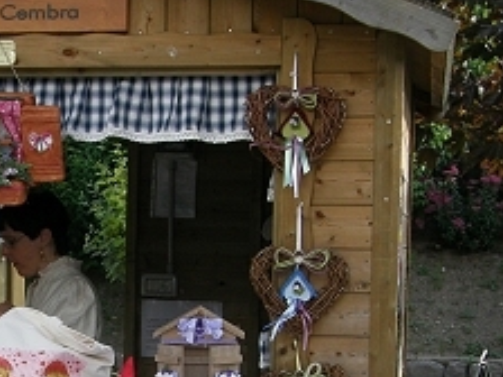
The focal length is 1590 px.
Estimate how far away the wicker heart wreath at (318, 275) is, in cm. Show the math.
Opposite edges: (250, 281), (348, 281)
Real size ≈ 36.3 cm
Size in the image = 348 − 250 = 98 px
Distance from the camera = focal length × real size ÷ size in the image = 1590 × 36.3 ÷ 98 = 588.9 cm
